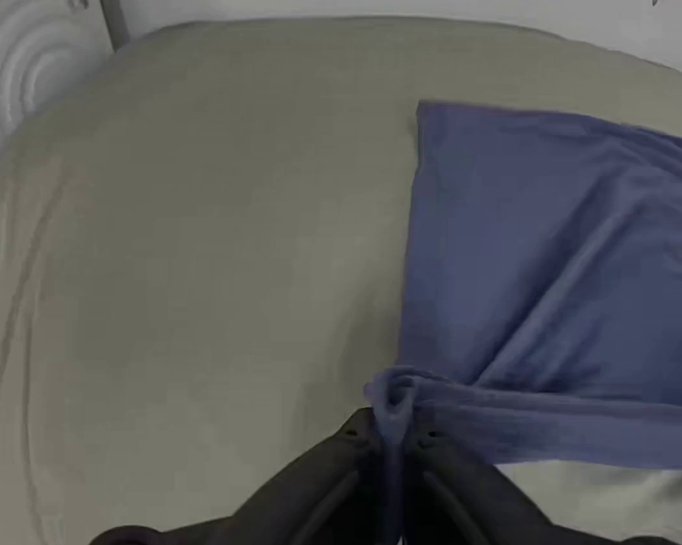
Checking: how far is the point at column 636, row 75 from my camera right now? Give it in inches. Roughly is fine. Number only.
20

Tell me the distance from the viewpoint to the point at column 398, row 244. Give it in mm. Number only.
252

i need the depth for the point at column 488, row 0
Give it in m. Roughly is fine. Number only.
0.69

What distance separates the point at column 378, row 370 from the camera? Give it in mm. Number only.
198

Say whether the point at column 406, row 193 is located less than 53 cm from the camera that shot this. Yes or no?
yes

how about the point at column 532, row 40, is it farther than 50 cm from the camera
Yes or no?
yes

